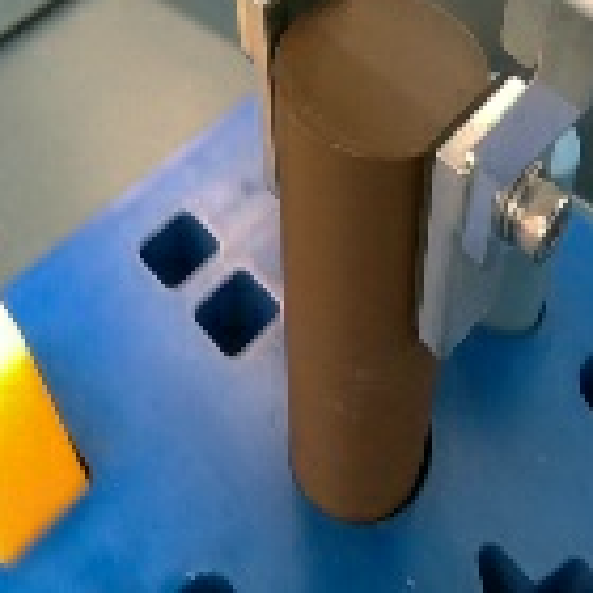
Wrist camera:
- What is the depth value of pixel (252,264)?
- 23.7 cm
- I'm trying to tell which is farther from the camera, pixel (57,44) or pixel (357,222).
- pixel (57,44)
- What's the camera's distance to pixel (218,264)?
- 23.7 cm
- What margin of depth does pixel (527,501) have over pixel (298,86)?
- 6.2 cm
